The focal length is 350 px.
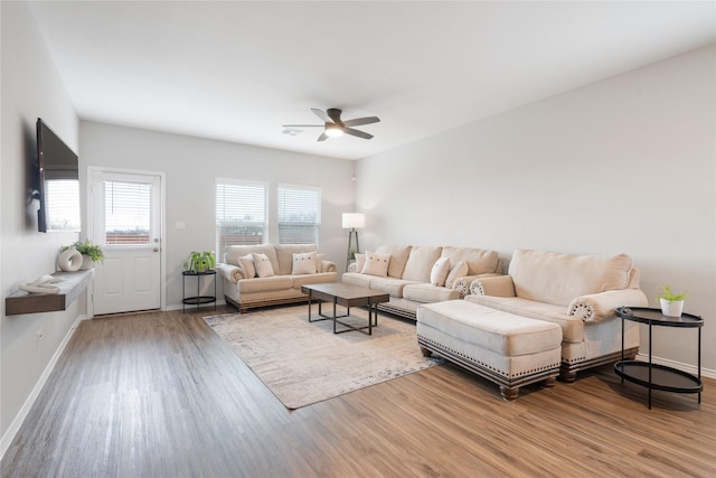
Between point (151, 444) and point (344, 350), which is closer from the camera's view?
point (151, 444)

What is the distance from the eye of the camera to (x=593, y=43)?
290 cm

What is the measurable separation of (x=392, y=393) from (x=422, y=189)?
3.92 m

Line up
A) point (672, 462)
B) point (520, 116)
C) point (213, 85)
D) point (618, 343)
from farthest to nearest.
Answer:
1. point (520, 116)
2. point (213, 85)
3. point (618, 343)
4. point (672, 462)

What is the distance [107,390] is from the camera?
2.74m

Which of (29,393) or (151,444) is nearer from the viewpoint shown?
(151,444)

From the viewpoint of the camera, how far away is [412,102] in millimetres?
4246

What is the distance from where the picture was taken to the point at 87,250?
3424 millimetres

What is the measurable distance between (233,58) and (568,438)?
3.85 metres

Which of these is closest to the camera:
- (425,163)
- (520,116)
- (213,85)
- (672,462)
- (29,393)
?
(672,462)

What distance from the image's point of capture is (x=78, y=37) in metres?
2.83

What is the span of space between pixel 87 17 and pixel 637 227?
16.4ft

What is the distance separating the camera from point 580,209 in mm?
3826

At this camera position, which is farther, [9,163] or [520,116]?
[520,116]

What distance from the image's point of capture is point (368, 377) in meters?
2.97

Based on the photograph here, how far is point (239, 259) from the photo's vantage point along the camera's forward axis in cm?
551

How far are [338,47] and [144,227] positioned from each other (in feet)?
13.7

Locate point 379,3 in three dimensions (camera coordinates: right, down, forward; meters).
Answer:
(0.15, -1.61, 2.40)

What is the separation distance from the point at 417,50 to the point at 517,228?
2.60 m

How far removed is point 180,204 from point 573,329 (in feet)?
18.1

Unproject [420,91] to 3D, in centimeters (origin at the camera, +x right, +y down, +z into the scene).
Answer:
(69, -164, 390)

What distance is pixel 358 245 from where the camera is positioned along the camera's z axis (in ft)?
24.4

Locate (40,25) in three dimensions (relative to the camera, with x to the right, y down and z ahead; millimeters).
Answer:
(-2403, -1619, 2652)
